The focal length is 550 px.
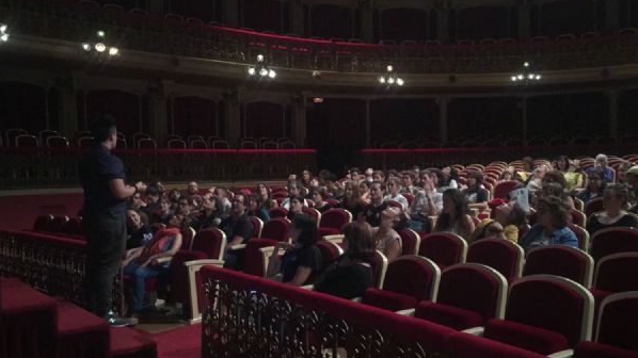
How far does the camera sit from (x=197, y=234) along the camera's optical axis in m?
5.23

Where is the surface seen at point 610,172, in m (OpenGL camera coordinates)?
(4.04, 0.10, -7.61)

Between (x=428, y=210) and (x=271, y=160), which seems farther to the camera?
(x=271, y=160)

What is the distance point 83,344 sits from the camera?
2.54 m

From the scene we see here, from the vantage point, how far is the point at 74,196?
9092 mm

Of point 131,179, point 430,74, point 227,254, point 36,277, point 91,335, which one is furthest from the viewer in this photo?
point 430,74

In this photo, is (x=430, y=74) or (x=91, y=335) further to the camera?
(x=430, y=74)

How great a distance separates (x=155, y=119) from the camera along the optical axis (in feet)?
43.0

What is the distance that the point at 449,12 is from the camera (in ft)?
56.0

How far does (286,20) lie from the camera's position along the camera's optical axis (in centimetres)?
1608

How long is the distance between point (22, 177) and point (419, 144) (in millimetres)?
10178

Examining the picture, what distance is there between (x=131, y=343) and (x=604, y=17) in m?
17.2

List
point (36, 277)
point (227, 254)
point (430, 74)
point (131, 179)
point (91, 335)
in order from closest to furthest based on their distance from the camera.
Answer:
point (91, 335)
point (36, 277)
point (227, 254)
point (131, 179)
point (430, 74)

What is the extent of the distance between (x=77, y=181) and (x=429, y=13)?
1219cm

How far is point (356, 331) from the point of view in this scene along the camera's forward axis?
2074 mm

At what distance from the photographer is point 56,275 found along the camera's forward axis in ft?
13.6

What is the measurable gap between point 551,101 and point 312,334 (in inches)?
630

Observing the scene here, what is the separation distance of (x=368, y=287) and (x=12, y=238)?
3.40 meters

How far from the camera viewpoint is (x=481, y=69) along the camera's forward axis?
14637 millimetres

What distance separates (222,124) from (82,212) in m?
11.8

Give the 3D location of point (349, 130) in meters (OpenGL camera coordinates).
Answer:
(0.92, 1.47, -16.67)

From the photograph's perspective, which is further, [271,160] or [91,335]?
[271,160]

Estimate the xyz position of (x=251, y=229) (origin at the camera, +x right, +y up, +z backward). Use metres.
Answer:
(-0.71, -0.53, -5.76)
